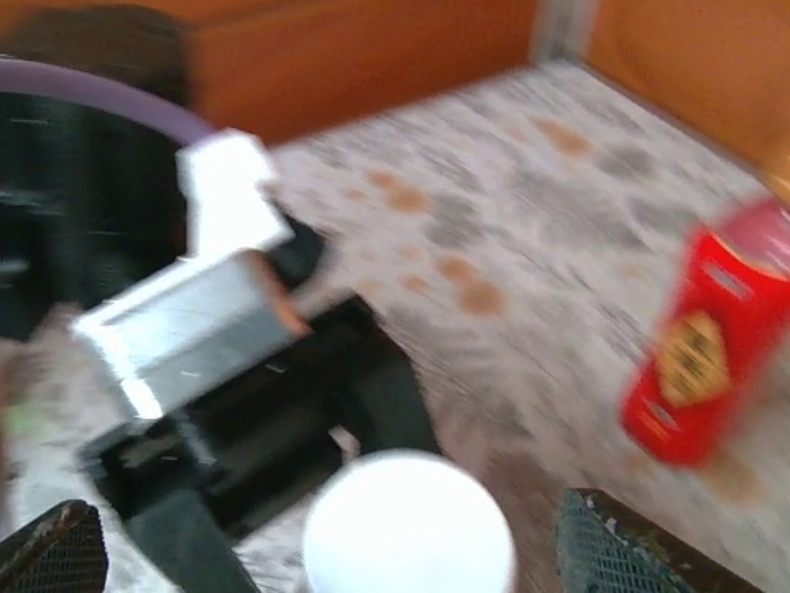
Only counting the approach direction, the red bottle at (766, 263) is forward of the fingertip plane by 20.2 centimetres.
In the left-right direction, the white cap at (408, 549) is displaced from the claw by 1.4 centimetres to the right.
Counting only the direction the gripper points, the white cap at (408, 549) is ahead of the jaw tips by 1.0 centimetres.
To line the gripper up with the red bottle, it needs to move 20.6 centimetres to the right.
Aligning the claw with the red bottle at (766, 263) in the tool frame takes 20.6 centimetres to the right and 4.2 centimetres down.
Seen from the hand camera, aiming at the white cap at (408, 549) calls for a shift down.
